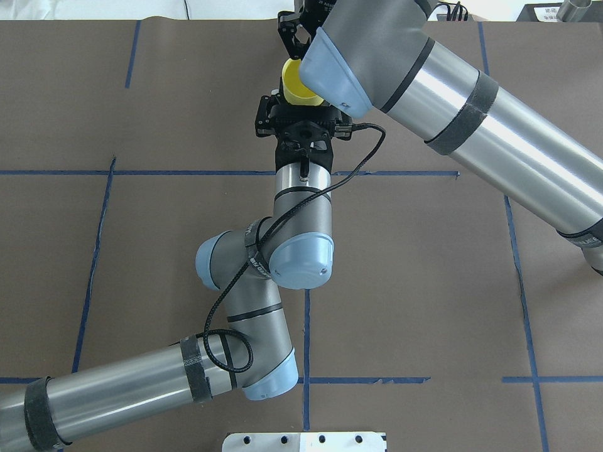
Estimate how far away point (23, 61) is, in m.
0.986
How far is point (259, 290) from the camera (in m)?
0.565
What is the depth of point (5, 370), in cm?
75.9
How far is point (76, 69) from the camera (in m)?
0.984
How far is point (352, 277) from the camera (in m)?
0.823
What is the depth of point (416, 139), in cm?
92.8
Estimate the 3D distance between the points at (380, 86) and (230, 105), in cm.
64.3
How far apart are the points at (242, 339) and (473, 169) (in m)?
0.343
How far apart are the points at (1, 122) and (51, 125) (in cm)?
10.5
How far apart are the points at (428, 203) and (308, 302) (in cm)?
31.3
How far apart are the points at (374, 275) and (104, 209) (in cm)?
54.1
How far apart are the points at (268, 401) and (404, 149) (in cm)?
55.8
